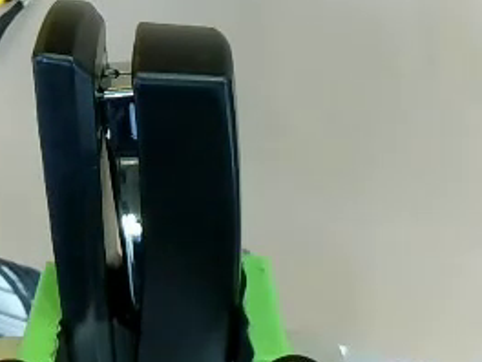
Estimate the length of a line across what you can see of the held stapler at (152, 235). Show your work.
Actual size: about 3.3 cm
Opposite edges: (54, 242), (240, 229)
Apparent size = sqrt((240 - 54)^2 + (242 - 229)^2) = 186 px
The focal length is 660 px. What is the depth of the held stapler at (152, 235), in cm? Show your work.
Distance = focal length * actual size / apparent size = 660 * 3.3 / 186 = 11.7 cm
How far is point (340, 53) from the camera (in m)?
0.401
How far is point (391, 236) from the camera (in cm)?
42.8
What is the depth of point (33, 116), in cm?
43.6
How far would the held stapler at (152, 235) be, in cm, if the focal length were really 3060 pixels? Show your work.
Distance = focal length * actual size / apparent size = 3060 * 3.3 / 186 = 54.3 cm
